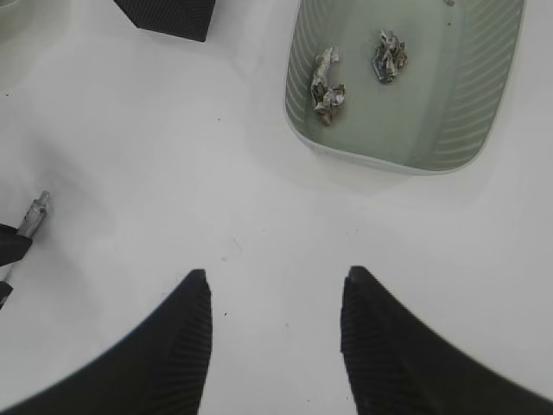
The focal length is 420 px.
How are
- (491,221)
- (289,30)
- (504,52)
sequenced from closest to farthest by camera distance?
(504,52) → (491,221) → (289,30)

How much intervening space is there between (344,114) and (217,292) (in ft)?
0.664

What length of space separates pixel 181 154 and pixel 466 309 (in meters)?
0.294

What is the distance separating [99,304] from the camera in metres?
0.399

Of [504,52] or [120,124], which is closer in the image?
[504,52]

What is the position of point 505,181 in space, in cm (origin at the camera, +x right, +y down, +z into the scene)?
(20.3, -0.8, 38.2)

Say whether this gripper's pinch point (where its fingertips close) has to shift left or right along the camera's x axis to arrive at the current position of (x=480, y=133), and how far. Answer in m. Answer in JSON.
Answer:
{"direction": "right", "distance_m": 0.147}

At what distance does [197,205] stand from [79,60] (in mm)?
187

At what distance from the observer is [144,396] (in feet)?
0.211

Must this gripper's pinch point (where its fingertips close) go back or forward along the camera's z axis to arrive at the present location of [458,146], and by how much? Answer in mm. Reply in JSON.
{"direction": "forward", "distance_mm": 215}

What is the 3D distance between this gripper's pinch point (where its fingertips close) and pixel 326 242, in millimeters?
272

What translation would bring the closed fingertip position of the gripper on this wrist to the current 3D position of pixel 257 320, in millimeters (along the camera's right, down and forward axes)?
(-18, 92, 266)

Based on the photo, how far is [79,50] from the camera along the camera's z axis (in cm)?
42.4

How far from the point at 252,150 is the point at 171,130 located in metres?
0.082

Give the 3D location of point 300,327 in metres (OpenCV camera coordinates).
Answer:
(0.020, 0.123, 0.384)

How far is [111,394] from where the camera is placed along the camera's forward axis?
0.212 ft

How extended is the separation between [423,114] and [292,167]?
0.129 metres

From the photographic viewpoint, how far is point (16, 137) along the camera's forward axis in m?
0.420

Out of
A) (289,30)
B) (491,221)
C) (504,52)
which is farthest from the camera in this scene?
(289,30)

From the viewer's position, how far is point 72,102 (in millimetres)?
419

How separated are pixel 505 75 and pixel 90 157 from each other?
0.364 meters

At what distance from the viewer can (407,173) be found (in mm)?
320

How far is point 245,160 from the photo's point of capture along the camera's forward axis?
40.1 centimetres

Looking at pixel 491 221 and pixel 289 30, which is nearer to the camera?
pixel 491 221

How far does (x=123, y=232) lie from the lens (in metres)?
0.403

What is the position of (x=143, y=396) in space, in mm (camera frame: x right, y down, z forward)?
(-20, 31, 64)

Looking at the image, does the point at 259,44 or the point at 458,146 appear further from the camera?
the point at 259,44
